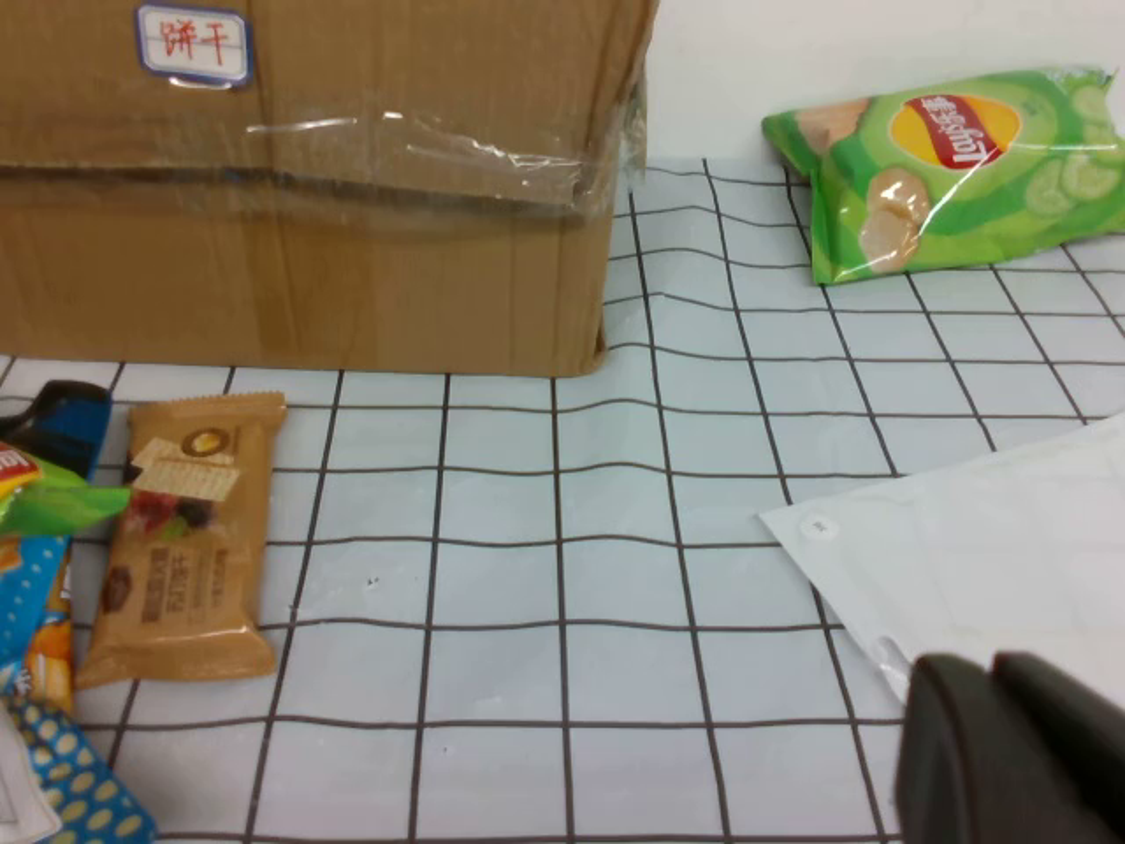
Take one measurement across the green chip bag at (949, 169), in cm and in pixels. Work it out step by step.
Real span ≈ 9.7 cm
Endpoints: (935, 87), (967, 265)
Span in pixels = √((967 - 935)² + (265 - 87)²) = 181 px
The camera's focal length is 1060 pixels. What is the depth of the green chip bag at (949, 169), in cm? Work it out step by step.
Depth = focal length × real span / span in pixels = 1060 × 9.7 / 181 = 56.8 cm
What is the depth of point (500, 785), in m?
0.34
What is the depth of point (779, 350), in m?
0.51
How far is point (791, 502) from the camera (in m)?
0.44
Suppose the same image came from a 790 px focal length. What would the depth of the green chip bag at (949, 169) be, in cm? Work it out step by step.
Depth = focal length × real span / span in pixels = 790 × 9.7 / 181 = 42.3 cm
